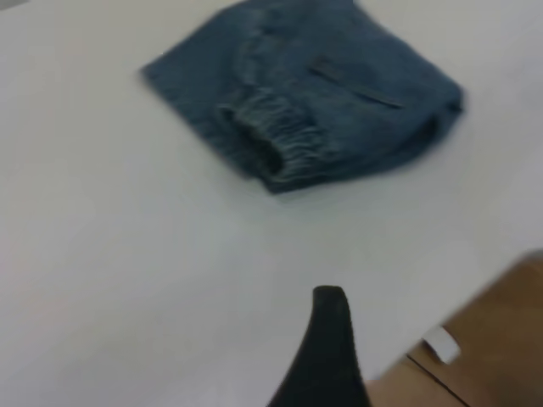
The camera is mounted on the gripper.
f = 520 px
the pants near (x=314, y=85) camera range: 49.4 cm.
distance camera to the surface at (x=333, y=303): 11.6 cm.
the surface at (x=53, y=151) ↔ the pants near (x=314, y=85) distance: 25.9 cm.
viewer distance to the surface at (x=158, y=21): 63.0 cm.
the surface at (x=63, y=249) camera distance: 45.2 cm.
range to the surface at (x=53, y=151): 50.7 cm.
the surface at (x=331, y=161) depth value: 45.7 cm.
